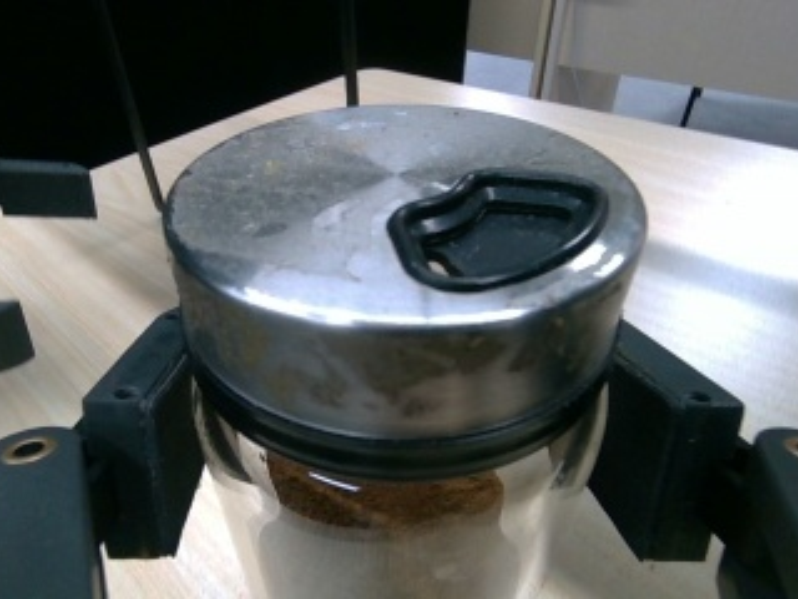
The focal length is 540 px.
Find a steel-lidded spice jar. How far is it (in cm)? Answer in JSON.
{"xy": [405, 240], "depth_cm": 6.1}
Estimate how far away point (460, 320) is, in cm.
5.3
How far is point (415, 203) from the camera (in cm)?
6.6
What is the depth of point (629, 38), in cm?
143.9
